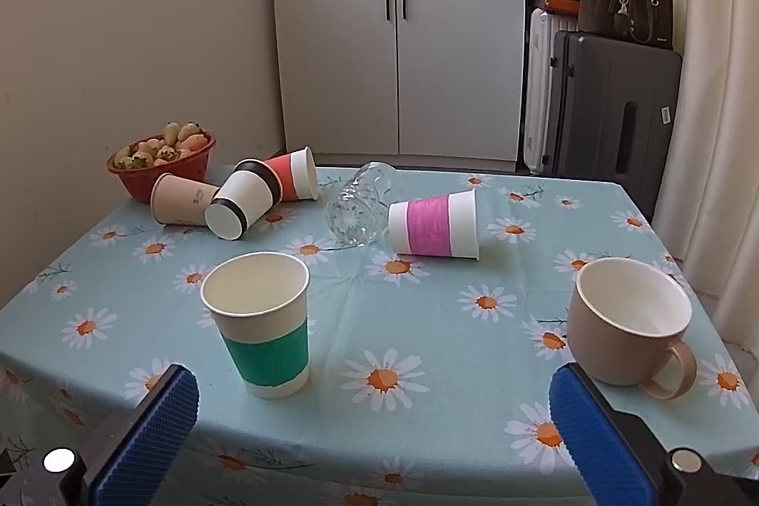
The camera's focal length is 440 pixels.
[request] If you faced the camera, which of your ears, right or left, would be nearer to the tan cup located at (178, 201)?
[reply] right
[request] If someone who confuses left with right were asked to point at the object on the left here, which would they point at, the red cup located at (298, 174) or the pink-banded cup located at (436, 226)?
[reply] the pink-banded cup
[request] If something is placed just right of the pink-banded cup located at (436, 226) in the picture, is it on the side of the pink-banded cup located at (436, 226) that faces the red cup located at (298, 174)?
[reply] no
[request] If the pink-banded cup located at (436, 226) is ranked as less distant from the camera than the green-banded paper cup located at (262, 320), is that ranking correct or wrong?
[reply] wrong
